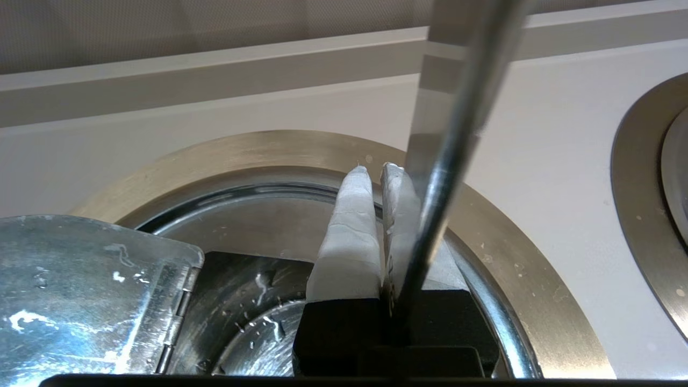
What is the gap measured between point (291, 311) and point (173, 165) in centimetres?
12.2

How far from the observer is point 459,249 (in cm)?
18.9

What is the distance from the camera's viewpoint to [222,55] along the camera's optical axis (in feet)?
0.830

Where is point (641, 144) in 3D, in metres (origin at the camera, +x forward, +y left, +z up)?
(0.233, -0.200, 0.036)

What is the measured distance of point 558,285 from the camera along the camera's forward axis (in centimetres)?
18.1

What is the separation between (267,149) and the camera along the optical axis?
0.227m

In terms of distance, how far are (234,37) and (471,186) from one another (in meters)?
0.202

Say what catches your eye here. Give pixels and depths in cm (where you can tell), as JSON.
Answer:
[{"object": "rod", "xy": [457, 135]}, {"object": "bronze ring", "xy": [242, 153]}, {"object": "lid", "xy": [252, 220], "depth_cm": 20.5}]

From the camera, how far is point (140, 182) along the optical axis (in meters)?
0.215

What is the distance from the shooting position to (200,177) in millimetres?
216

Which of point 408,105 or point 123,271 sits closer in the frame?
point 123,271

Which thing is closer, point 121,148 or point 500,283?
point 500,283

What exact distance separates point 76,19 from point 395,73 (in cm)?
22.4

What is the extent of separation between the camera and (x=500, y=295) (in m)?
0.176

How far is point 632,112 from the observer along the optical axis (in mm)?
248

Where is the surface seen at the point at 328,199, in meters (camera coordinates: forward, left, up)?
(0.212, 0.010, -0.001)

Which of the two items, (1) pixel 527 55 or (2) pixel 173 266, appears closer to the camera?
(2) pixel 173 266

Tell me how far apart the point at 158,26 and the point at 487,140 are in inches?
9.62
